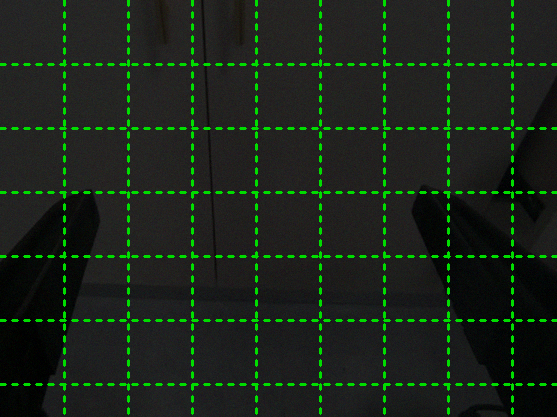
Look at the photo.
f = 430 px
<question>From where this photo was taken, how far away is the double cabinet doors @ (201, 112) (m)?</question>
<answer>0.524</answer>
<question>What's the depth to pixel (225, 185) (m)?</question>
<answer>0.603</answer>
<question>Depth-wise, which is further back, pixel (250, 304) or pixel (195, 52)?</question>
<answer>pixel (250, 304)</answer>
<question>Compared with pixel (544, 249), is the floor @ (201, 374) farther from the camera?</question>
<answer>Yes.</answer>
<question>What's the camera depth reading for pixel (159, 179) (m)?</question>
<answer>0.588</answer>
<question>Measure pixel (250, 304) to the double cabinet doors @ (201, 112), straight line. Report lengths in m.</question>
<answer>0.445</answer>
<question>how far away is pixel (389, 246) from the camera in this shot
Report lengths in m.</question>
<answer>0.706</answer>
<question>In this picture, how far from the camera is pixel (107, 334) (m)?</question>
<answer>0.767</answer>
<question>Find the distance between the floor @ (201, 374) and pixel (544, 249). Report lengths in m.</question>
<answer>0.562</answer>
